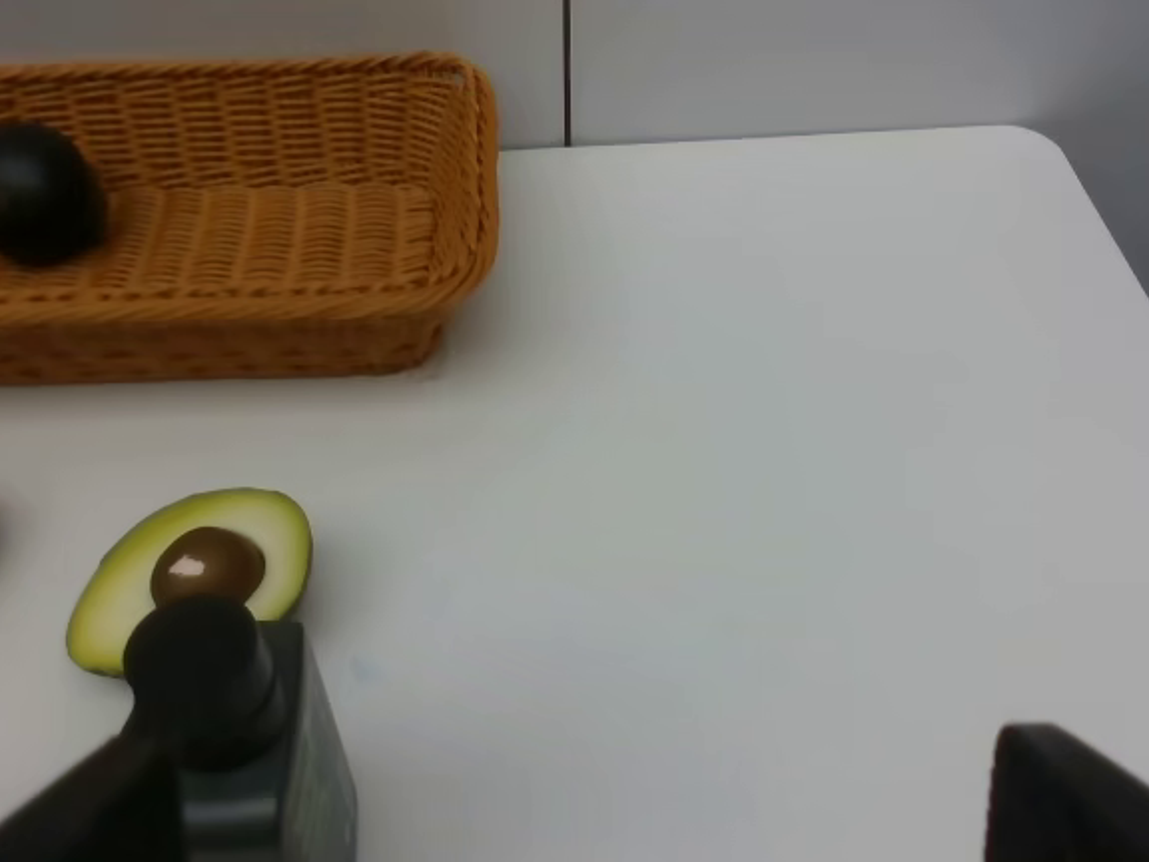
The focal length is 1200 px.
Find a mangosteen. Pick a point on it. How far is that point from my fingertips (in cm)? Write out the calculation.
Where the fingertips would meet: at (594, 796), depth ≈ 12.0 cm
Mangosteen: at (28, 190), depth ≈ 57.8 cm
Ahead = object depth - fingertip depth = 57.8 - 12.0 = 45.8 cm
Right of the fingertips ≈ -25.2 cm
Down from the fingertips ≈ -17.2 cm
Straight-line distance = √(ahead² + right² + down²) = √(45.8² + (-25.2)² + (-17.2)²) = 55.0 cm
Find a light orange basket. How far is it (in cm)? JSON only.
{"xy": [214, 340], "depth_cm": 51.2}
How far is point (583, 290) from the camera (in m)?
0.594
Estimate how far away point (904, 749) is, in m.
0.417
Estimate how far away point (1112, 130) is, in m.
0.691
